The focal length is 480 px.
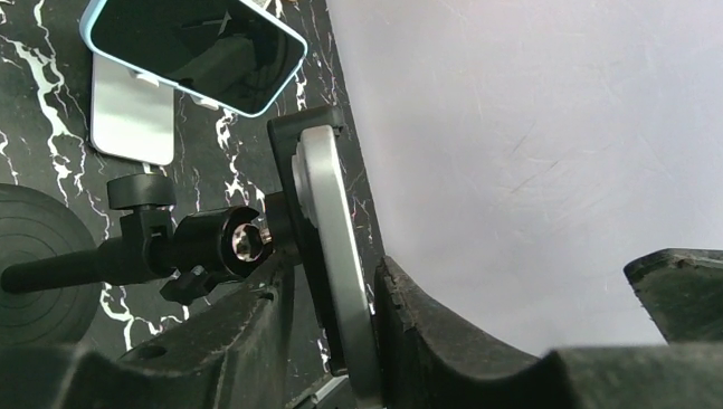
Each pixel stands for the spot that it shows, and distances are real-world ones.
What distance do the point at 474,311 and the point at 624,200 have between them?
228 millimetres

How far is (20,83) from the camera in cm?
29.4

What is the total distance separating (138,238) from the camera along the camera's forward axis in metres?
0.19

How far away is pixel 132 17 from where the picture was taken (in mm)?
272

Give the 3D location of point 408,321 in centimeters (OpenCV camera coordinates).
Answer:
(0.9, 2.2, 9.2)

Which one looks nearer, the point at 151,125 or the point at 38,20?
the point at 38,20

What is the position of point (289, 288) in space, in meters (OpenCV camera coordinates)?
(-0.021, 0.024, 0.138)

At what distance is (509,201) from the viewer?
0.60 m

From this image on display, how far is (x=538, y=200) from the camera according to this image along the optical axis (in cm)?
58.8

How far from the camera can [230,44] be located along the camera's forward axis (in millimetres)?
325

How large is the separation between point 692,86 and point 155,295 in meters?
0.54

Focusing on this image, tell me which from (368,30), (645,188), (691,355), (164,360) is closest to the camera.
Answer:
(691,355)

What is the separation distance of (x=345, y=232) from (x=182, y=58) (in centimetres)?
25.4

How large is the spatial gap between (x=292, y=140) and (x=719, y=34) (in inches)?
20.53

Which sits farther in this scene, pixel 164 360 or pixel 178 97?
pixel 178 97

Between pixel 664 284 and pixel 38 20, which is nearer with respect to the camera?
pixel 664 284

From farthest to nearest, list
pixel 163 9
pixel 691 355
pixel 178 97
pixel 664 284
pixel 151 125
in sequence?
pixel 178 97 > pixel 151 125 > pixel 163 9 > pixel 664 284 > pixel 691 355

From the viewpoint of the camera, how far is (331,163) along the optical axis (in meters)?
0.11

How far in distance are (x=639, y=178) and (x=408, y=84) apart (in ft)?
0.96

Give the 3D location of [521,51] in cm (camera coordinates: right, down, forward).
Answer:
(18.5, -17.7, 57.0)

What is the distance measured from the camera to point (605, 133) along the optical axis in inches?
21.36

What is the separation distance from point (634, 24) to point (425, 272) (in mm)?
379

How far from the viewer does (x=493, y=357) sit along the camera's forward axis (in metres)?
0.07
